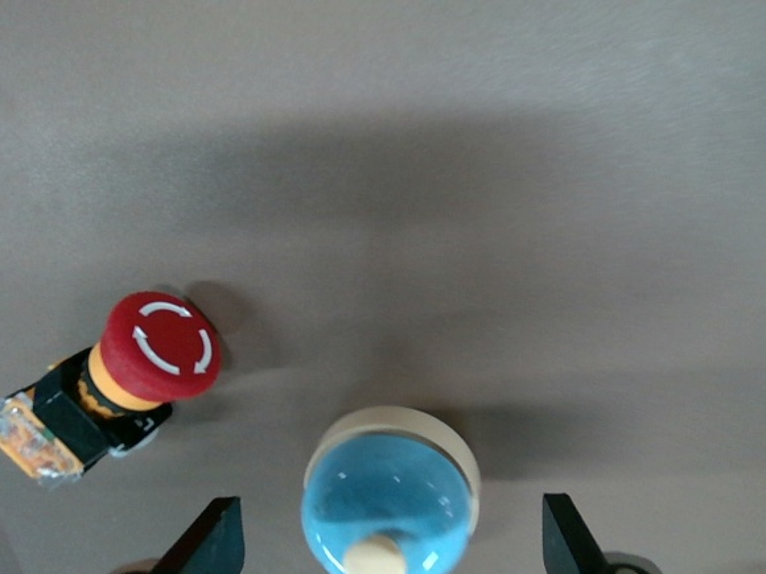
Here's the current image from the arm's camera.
[INFO] finger-to-blue bell near (390,508) gap (millimeters): 5
